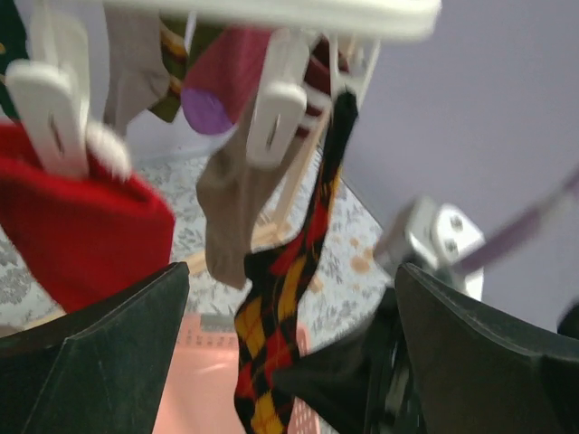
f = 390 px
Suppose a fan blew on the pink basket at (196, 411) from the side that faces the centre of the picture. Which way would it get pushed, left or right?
Left.

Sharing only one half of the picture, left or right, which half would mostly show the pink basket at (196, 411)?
Left.

